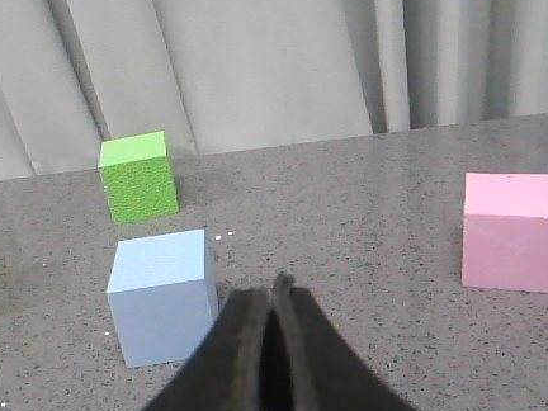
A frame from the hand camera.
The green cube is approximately 6cm in width.
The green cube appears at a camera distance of 55cm.
